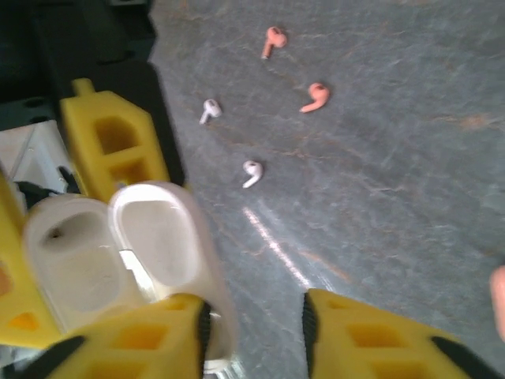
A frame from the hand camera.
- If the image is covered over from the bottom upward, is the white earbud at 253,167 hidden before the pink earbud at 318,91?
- Yes.
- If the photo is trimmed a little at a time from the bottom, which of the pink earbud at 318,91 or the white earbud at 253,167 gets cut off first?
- The white earbud.
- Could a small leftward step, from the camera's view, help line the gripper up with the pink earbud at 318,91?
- No.
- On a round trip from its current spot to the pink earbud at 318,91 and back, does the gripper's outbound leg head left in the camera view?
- No.
